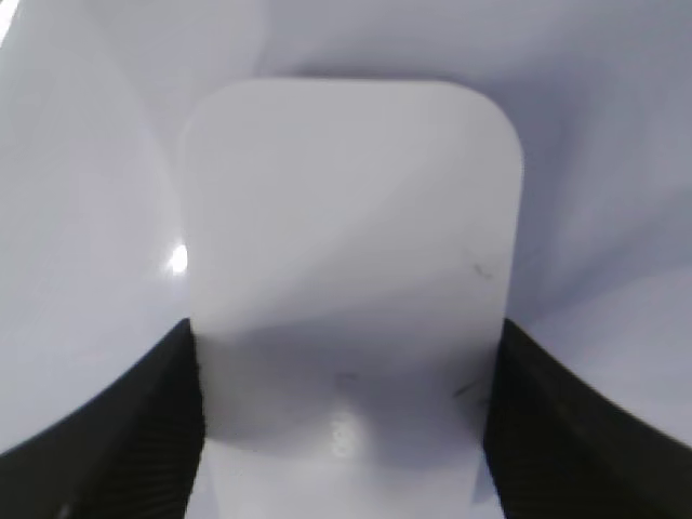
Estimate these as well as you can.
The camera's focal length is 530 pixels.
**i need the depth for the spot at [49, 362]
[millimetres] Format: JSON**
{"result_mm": 162}

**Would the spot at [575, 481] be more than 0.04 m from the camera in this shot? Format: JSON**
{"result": true}

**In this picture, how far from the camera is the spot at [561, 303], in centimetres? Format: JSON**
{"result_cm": 13.0}

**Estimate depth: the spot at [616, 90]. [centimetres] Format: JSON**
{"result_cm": 10.7}

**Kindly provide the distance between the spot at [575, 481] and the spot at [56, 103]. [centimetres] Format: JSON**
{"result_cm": 13.0}

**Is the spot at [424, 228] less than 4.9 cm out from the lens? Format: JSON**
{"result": false}

